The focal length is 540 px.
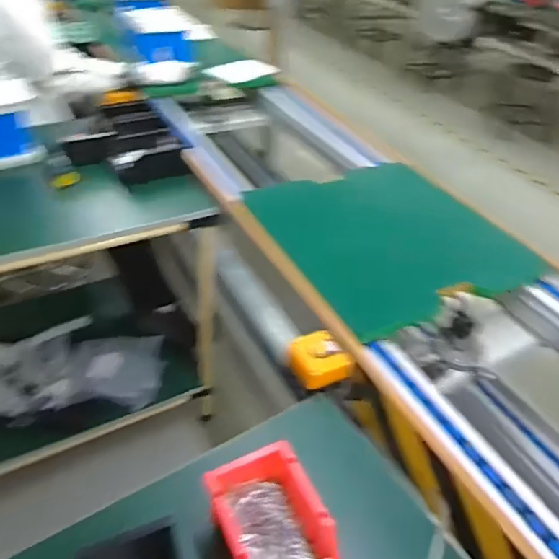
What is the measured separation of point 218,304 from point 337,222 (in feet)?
1.44

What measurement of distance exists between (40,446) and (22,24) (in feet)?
4.40

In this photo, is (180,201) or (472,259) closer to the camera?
(472,259)

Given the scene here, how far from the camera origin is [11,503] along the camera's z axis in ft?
5.56

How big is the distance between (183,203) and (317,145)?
1.727 ft

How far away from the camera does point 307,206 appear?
1322 mm

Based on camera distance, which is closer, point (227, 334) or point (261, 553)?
point (261, 553)

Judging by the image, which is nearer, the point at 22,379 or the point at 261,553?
the point at 261,553

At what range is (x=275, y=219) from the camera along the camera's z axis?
1.31m

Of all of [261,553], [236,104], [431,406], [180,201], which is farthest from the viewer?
[236,104]

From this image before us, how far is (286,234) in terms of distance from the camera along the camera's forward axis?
133.0 cm

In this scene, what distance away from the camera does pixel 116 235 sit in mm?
1327

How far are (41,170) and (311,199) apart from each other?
0.82 meters

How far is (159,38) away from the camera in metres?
1.93

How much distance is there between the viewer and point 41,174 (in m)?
1.57

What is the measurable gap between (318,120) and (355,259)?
0.66 meters

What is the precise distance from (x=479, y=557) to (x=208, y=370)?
109.0 cm

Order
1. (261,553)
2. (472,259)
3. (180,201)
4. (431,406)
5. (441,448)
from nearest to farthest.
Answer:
(261,553)
(441,448)
(431,406)
(472,259)
(180,201)

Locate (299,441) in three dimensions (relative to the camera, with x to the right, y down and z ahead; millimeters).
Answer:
(32, 238, 817)

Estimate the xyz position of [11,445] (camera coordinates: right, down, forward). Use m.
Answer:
(-0.794, 0.487, 1.681)

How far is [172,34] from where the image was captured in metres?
1.98

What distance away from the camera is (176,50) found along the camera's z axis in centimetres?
190.7

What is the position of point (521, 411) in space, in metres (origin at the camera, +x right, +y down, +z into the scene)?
(0.628, 0.337, 1.390)
